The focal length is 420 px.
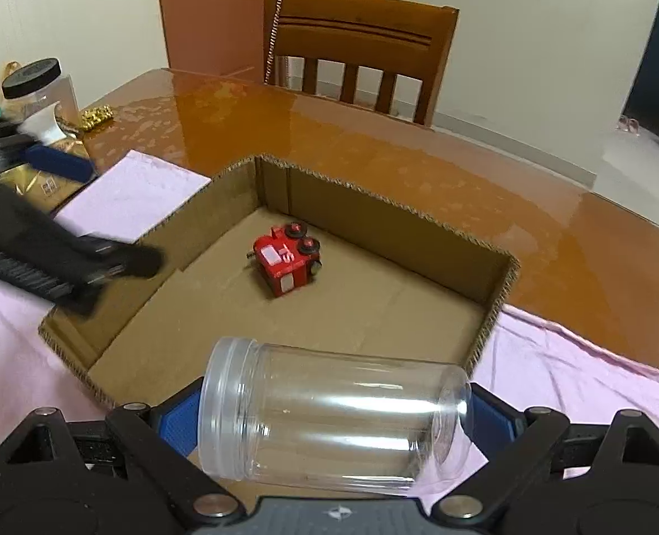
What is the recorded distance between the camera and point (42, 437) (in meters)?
0.071

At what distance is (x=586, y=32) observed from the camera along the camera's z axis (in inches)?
52.08

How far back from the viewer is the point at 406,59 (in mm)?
703

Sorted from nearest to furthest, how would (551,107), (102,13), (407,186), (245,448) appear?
1. (245,448)
2. (407,186)
3. (102,13)
4. (551,107)

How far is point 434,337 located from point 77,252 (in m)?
0.255

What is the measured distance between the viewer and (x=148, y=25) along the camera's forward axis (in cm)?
125.1

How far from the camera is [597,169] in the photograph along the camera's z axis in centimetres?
174.8

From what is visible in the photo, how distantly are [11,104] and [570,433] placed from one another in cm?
64.1

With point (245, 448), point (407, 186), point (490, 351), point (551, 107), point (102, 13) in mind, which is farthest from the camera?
point (551, 107)

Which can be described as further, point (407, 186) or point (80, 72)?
point (80, 72)

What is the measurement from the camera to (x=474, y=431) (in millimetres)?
113

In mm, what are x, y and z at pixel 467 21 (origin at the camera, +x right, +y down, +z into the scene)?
(620, -1138, 1589)

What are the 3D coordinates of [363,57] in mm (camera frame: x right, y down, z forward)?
(63, -414, 738)

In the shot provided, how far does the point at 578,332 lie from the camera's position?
1.079 ft

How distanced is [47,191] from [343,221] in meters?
0.358

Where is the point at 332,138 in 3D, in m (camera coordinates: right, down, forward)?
(0.003, -0.167, 0.520)

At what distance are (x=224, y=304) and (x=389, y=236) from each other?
148 mm

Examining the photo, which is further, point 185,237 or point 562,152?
point 562,152

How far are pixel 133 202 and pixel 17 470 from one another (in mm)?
429

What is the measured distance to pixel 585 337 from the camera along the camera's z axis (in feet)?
1.065

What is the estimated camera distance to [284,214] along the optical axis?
0.402 m

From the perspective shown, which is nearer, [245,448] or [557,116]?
[245,448]

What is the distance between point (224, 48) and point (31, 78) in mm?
1570
